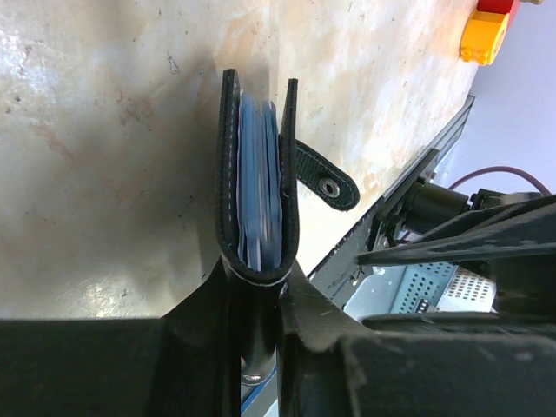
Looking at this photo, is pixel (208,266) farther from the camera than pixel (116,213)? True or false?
True
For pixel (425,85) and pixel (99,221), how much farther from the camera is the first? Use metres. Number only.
0.247
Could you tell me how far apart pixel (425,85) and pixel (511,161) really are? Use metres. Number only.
0.409
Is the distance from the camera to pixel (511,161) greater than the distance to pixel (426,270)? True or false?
False
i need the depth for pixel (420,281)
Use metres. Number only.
0.776
